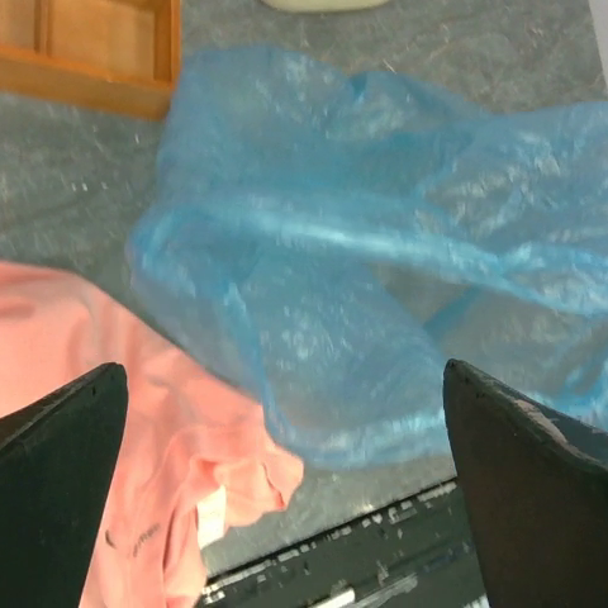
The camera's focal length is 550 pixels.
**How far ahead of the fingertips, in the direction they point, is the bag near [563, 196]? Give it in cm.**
13.5 cm.

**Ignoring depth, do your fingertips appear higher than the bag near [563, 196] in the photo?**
No.

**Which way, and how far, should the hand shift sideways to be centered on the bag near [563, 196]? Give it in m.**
Right by 0.140 m.

